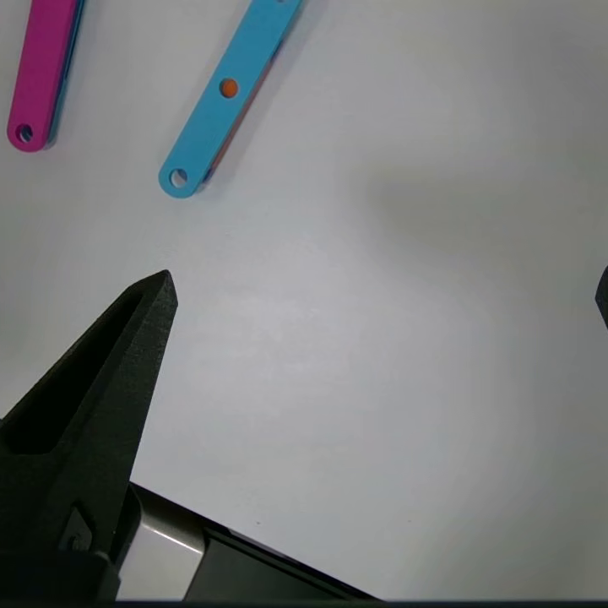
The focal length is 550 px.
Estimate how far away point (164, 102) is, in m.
0.281
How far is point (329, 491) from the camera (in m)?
0.311
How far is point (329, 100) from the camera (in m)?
0.274
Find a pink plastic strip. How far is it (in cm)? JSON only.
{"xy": [49, 28], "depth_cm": 26.8}
